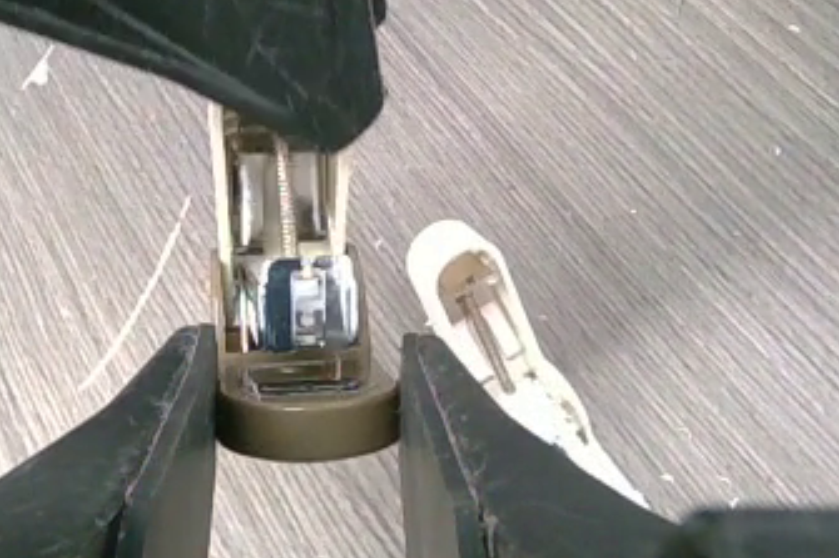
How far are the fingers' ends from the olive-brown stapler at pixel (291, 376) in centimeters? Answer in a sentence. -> I estimate 1.5 centimetres.
